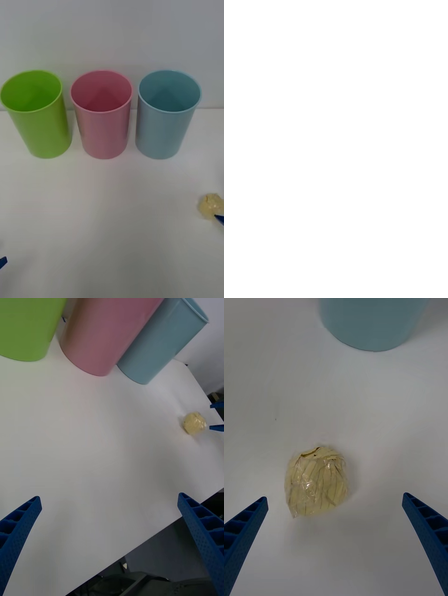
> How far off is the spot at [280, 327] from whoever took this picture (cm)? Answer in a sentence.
Relative to the camera, the spot at [280, 327] sits at a depth of 25.8 cm.
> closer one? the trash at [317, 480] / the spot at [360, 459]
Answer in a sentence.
Between the trash at [317, 480] and the spot at [360, 459], the one closer to the camera is the trash at [317, 480].
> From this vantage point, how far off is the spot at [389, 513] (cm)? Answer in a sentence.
In this image, the depth of the spot at [389, 513] is roughly 20.8 cm.
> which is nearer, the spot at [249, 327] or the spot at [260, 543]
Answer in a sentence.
Between the spot at [249, 327] and the spot at [260, 543], the lens is nearest to the spot at [260, 543].
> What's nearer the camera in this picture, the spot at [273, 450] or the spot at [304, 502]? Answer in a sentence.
Of the spot at [273, 450] and the spot at [304, 502], nearest the camera position is the spot at [304, 502].
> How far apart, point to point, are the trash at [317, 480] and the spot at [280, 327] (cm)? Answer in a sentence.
The segment joining the trash at [317, 480] and the spot at [280, 327] has a length of 23.4 cm.
